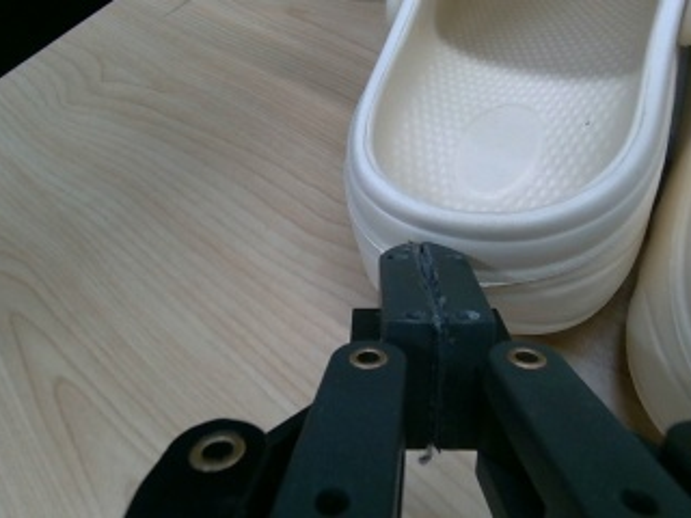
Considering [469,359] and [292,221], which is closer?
[469,359]

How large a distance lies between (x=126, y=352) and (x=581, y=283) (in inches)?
6.60

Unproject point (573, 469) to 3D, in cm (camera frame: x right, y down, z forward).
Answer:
(2.5, 2.3, 5.0)

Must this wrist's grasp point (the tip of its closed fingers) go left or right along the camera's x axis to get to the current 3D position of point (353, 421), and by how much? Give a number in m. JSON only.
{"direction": "left", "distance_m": 0.016}

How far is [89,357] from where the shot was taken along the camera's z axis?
195 millimetres

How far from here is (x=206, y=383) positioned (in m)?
0.173

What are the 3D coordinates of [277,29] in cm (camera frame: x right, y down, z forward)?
(-4.1, -14.1, 29.1)

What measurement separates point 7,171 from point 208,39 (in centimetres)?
14.1

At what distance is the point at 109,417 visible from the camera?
177 mm

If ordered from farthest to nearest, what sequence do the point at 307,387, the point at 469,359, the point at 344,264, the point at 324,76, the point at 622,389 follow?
the point at 324,76 → the point at 344,264 → the point at 307,387 → the point at 622,389 → the point at 469,359

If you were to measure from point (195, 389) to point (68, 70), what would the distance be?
0.898 feet

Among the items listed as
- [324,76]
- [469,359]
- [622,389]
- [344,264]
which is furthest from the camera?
[324,76]

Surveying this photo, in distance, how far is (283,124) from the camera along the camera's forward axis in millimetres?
240

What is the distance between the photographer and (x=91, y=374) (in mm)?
190

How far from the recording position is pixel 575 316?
0.126 metres

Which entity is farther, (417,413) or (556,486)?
(417,413)

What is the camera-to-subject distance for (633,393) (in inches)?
5.14

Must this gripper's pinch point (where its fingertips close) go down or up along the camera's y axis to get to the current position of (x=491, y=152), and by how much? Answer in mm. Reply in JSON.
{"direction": "up", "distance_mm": 38}

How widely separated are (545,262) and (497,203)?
0.093 feet

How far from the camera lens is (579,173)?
4.41 inches

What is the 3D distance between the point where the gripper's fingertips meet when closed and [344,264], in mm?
75

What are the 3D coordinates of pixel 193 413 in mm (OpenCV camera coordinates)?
(-53, 54, 169)

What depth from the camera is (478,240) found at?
0.095 m

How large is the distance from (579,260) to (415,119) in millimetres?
70

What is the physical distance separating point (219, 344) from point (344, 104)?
0.131 meters

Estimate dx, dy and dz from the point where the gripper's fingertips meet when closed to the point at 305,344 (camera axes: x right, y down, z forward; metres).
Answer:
(-0.031, 0.024, 0.059)
